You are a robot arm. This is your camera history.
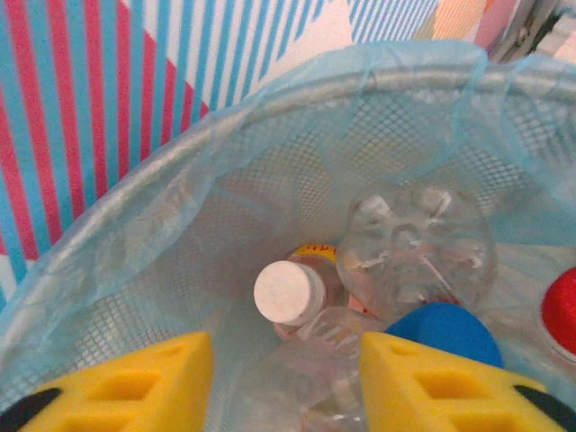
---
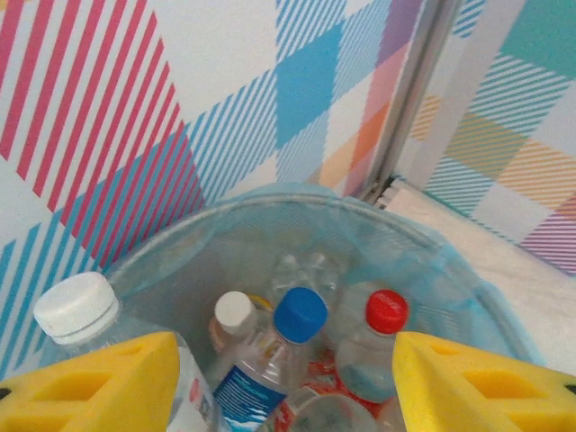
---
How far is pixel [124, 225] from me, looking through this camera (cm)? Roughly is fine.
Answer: 22 cm.
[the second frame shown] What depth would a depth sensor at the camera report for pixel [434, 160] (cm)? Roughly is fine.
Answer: 59 cm.
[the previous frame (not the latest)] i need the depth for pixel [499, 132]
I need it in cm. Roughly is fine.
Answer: 11 cm.
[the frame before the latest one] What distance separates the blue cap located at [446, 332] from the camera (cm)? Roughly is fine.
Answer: 10 cm.
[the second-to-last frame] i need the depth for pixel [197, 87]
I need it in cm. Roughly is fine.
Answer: 14 cm.
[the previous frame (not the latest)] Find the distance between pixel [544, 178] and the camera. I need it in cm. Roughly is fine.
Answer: 11 cm.
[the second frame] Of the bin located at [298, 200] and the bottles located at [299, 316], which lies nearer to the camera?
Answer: The bottles.
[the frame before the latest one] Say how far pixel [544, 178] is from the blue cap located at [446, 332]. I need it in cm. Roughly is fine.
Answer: 6 cm.
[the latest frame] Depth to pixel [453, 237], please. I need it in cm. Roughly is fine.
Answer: 58 cm.
